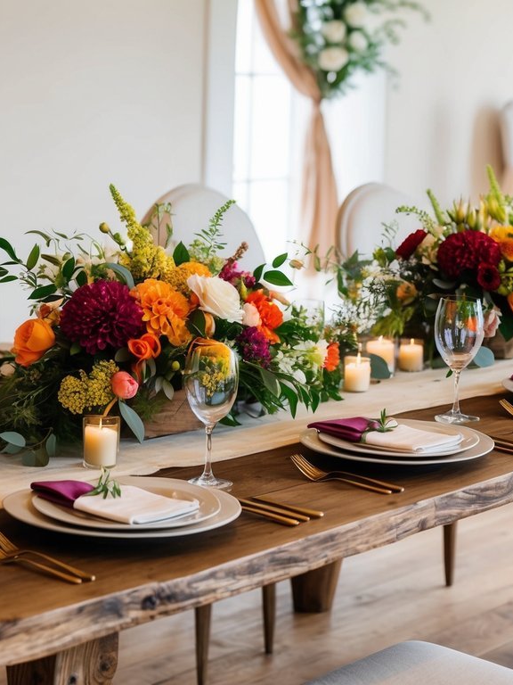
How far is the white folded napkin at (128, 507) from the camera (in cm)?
132.9
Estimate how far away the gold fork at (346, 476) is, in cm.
159.5
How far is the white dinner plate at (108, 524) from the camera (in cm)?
134.7
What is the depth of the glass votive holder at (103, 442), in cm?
163.1
